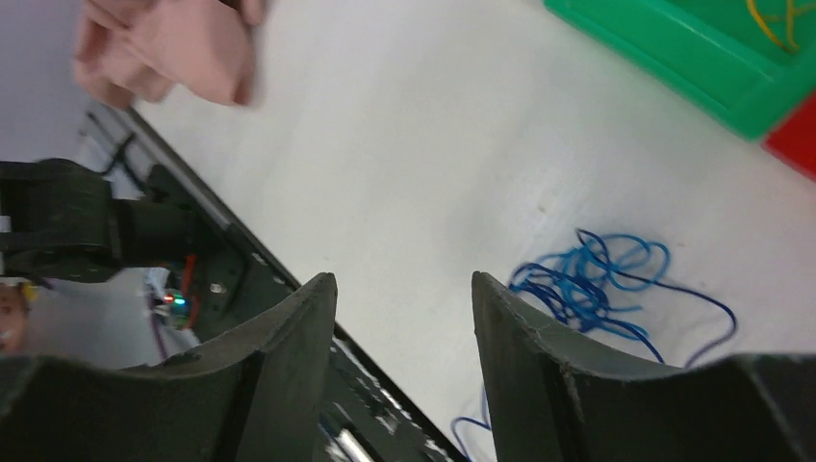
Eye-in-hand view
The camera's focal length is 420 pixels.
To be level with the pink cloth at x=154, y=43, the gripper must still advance 0.314 meters.
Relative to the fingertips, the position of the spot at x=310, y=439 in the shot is lower.
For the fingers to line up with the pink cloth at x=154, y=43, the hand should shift 0.243 meters left.
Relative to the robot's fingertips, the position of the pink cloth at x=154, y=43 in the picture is higher.
